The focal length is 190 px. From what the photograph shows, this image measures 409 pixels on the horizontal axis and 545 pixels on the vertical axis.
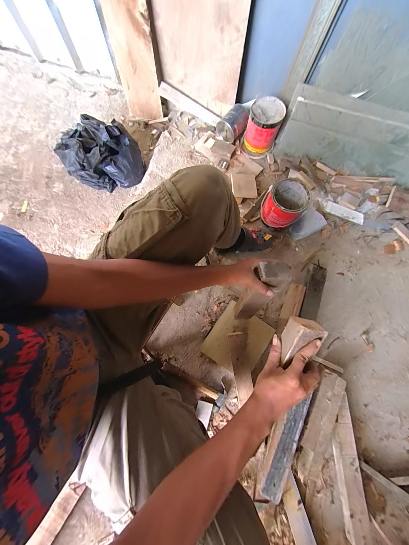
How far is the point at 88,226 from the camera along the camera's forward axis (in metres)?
0.861

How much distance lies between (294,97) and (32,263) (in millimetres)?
1175

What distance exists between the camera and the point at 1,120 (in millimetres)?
983

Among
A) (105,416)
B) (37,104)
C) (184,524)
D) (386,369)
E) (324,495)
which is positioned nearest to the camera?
(184,524)

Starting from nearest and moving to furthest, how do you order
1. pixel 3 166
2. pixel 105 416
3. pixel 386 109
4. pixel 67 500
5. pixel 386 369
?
pixel 105 416
pixel 67 500
pixel 386 369
pixel 386 109
pixel 3 166

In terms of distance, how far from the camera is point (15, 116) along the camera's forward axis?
3.293 ft

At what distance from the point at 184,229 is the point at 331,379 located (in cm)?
72.3

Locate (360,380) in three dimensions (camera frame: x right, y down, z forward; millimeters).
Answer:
(588, 405, 714)

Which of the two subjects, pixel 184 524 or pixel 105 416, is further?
pixel 105 416

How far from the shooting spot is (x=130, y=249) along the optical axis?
333 millimetres

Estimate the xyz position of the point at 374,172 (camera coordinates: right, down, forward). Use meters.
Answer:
(0.819, -0.484, 0.915)

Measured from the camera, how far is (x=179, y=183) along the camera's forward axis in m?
0.324

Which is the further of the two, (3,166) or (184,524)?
(3,166)

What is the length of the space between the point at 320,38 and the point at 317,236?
2.415 feet

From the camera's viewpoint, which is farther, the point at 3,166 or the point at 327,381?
the point at 3,166

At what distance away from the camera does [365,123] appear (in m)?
0.832

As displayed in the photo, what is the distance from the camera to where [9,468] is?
0.611 ft

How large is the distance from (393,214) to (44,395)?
4.289ft

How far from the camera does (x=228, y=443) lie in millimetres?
307

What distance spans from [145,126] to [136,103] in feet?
0.359

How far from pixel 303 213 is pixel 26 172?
1286 mm

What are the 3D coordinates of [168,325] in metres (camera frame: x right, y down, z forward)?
(-0.139, 0.207, 0.737)

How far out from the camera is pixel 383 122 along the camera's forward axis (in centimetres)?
81.8
